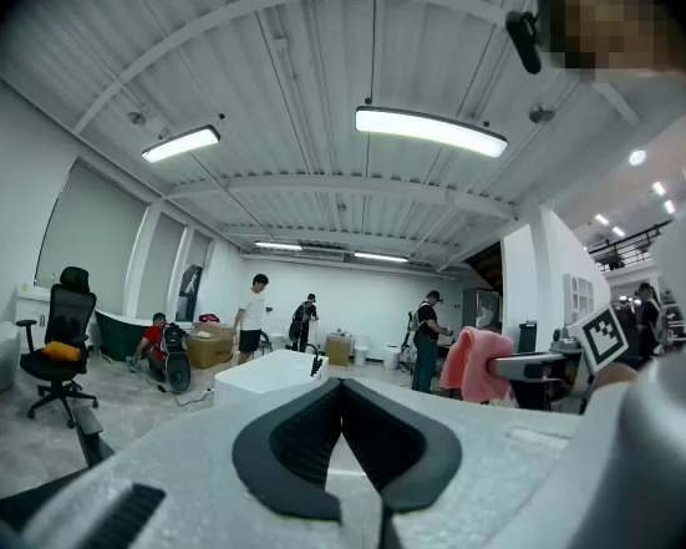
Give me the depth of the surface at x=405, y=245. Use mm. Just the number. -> 3753
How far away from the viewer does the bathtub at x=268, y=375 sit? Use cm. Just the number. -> 152.1
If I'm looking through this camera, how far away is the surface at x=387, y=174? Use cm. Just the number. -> 212.2
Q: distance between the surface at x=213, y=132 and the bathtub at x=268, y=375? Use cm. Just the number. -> 225.3
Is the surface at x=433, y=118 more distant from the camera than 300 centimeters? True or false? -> False
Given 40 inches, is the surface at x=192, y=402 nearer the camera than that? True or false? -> False
